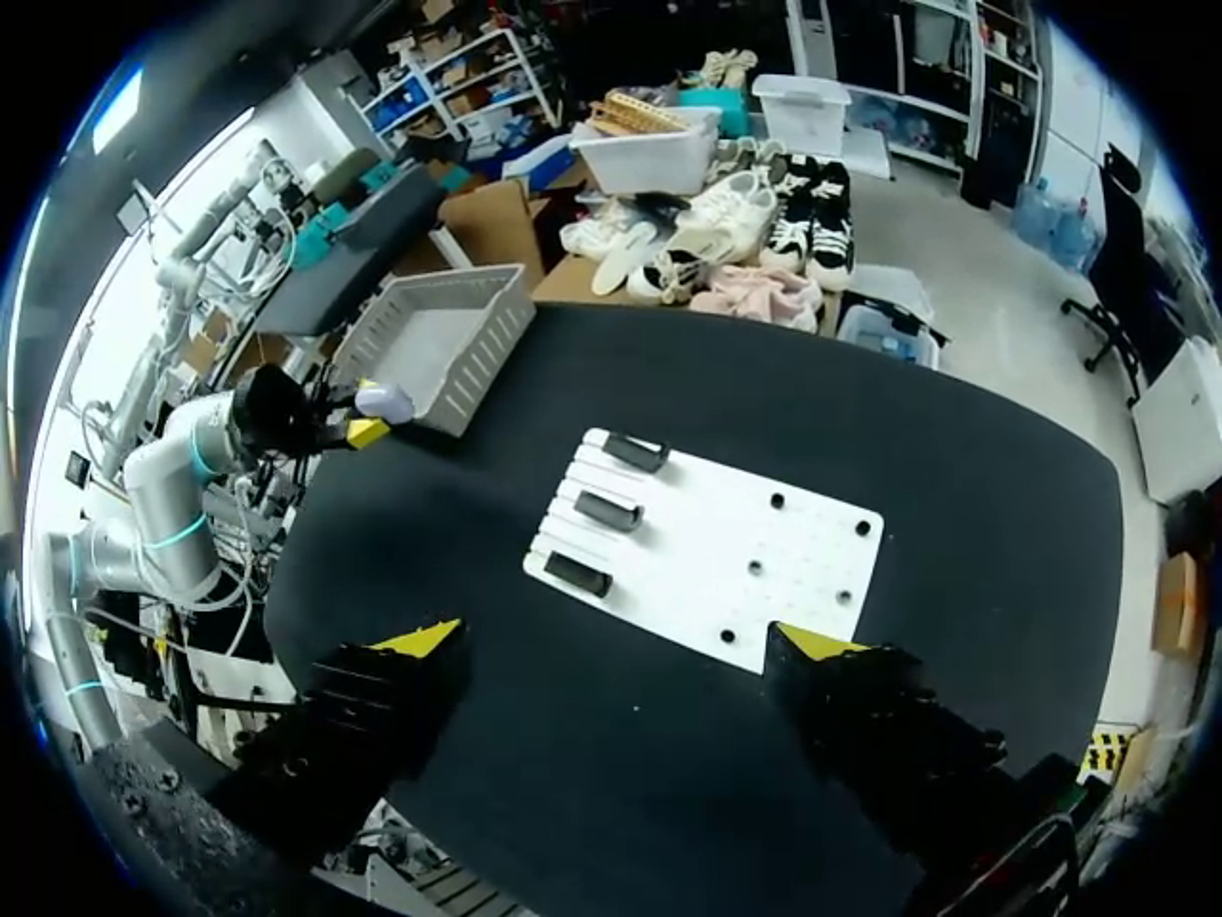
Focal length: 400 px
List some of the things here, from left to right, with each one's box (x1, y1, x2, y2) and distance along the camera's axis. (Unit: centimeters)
gray plastic basket: [334, 266, 535, 437]; 58.2 cm
white pegboard: [523, 428, 884, 672]; 32.8 cm
white plastic bin: [571, 107, 722, 195]; 86.5 cm
white shoe: [676, 172, 777, 264]; 75.2 cm
pink cloth: [689, 266, 821, 327]; 62.5 cm
black sneaker: [760, 189, 813, 273]; 70.4 cm
black sneaker: [806, 162, 855, 292]; 65.8 cm
white plastic bin: [836, 304, 939, 371]; 99.8 cm

